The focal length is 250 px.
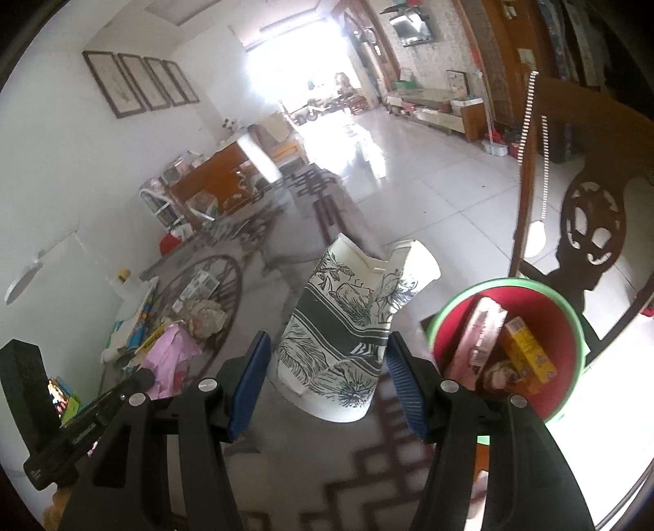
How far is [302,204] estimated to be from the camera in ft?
1.856

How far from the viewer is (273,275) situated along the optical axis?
0.431m

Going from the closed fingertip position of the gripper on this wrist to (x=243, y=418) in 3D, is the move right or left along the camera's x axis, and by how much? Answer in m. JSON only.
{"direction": "left", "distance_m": 0.029}

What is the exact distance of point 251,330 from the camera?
0.366 meters

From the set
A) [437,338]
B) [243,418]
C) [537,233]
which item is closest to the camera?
[243,418]

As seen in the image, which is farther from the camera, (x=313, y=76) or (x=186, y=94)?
(x=313, y=76)

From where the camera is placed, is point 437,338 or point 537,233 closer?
point 437,338

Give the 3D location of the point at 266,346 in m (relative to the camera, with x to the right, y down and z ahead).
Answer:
(-0.027, 0.031, 0.107)

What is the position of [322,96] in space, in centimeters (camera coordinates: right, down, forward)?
(-7.2, -322.5, 365.0)

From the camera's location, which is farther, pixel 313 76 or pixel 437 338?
pixel 313 76

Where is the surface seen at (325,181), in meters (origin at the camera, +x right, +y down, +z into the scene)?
(-0.002, -0.236, 0.596)

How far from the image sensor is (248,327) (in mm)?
373

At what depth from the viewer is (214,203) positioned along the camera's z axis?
0.799m

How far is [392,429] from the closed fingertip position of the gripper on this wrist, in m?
0.138

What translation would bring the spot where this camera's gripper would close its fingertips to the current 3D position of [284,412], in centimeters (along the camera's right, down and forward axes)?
(-5.0, 11.9, 12.5)

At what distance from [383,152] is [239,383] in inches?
105.00

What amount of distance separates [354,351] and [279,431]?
0.206 meters

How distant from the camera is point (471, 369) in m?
0.344

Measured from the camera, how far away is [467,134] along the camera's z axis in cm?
181.7

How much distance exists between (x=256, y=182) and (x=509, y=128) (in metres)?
2.136

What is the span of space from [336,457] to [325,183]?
1.855 feet

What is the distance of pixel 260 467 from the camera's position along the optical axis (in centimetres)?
21.5

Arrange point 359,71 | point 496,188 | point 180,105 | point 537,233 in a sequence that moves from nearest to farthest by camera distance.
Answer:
1. point 537,233
2. point 496,188
3. point 180,105
4. point 359,71

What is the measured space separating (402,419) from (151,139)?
6.034ft

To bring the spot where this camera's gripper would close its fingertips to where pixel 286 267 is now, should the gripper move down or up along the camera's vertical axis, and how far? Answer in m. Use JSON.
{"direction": "up", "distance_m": 0.052}

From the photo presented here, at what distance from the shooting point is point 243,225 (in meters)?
0.641

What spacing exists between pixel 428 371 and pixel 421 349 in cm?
18.1
